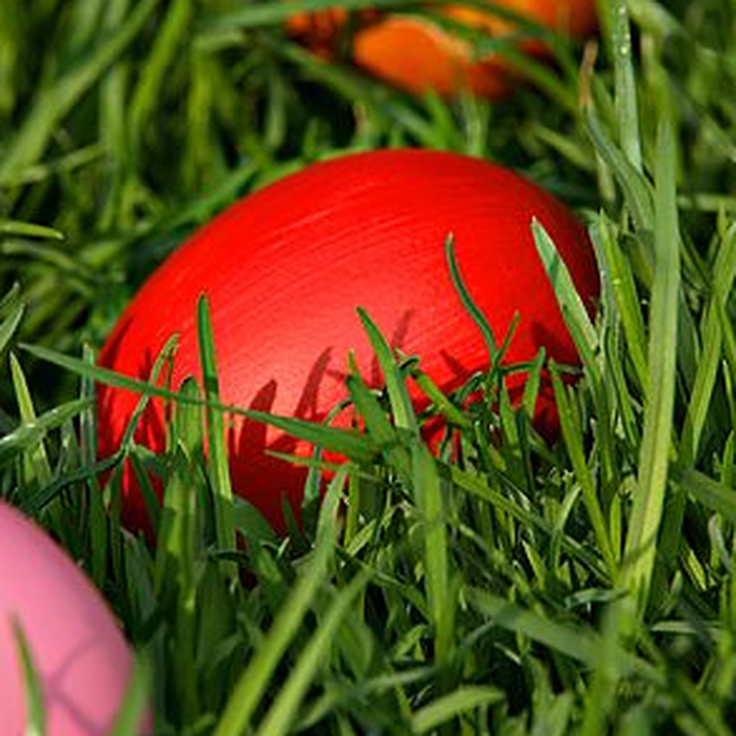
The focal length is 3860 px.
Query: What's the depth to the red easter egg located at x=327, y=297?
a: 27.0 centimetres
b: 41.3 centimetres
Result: b: 41.3 centimetres
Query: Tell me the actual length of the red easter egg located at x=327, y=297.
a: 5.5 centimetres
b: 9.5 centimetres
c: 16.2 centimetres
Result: a: 5.5 centimetres
